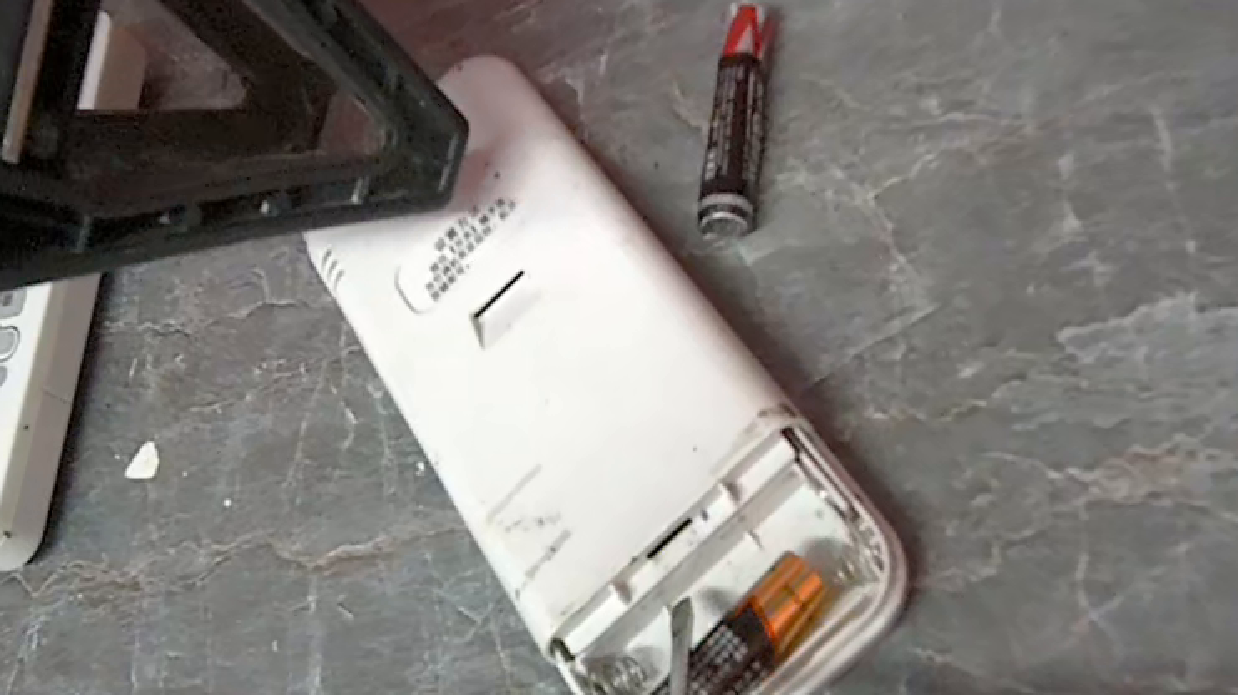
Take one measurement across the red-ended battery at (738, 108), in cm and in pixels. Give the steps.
Physical size ≈ 4.3 cm
Opposite edges: (724, 237), (750, 3)
Size in the image = √((750 − 724)² + (237 − 3)²) = 235 px
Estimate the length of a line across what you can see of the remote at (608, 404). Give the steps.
Physical size ≈ 5.3 cm
Opposite edges: (465, 521), (721, 314)
Size in the image = √((721 − 465)² + (521 − 314)²) = 329 px
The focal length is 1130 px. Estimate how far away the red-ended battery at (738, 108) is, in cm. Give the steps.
Distance = focal length × physical size / size in the image = 1130 × 4.3 / 235 = 20.7 cm
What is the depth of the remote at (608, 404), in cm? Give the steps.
Distance = focal length × physical size / size in the image = 1130 × 5.3 / 329 = 18.2 cm
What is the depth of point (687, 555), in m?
0.171
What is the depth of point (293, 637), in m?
0.216
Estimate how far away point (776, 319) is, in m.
0.197
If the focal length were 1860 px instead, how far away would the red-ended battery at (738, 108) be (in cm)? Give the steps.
Distance = focal length × physical size / size in the image = 1860 × 4.3 / 235 = 34.0 cm
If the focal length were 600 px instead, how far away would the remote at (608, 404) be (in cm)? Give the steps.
Distance = focal length × physical size / size in the image = 600 × 5.3 / 329 = 9.7 cm
